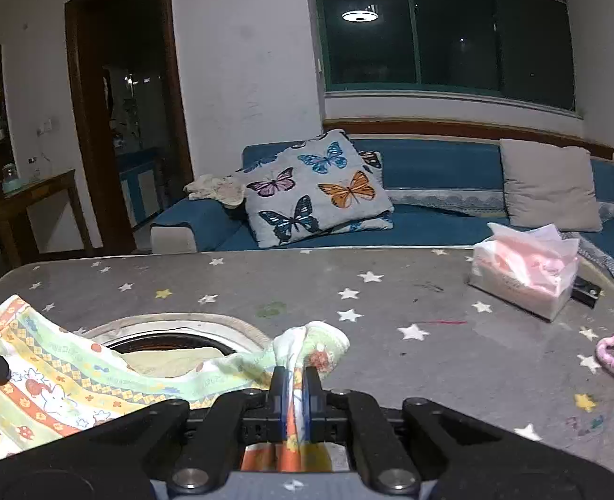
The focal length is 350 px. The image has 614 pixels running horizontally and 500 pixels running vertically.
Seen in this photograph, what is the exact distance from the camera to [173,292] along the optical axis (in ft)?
1.473

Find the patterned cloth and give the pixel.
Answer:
[56,389]

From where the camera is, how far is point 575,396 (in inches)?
8.57

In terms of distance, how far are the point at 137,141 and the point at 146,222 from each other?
3.861 ft

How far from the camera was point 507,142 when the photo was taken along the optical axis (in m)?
1.525

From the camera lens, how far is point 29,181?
206.7cm

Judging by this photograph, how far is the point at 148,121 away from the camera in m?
3.660

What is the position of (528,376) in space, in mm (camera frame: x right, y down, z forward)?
(199, 105, 252)

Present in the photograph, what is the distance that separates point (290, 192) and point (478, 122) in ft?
4.562

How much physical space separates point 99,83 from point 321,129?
1.685m

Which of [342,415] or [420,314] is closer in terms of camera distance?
[342,415]

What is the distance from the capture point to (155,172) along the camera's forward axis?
3310 millimetres

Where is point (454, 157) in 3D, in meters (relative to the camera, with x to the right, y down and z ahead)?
(0.743, -0.481, 1.637)

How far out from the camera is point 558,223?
1411mm

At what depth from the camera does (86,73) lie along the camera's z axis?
1882 mm

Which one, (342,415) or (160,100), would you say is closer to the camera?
(342,415)

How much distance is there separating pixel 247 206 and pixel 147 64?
3194mm

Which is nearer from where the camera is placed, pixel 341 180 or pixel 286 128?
pixel 341 180
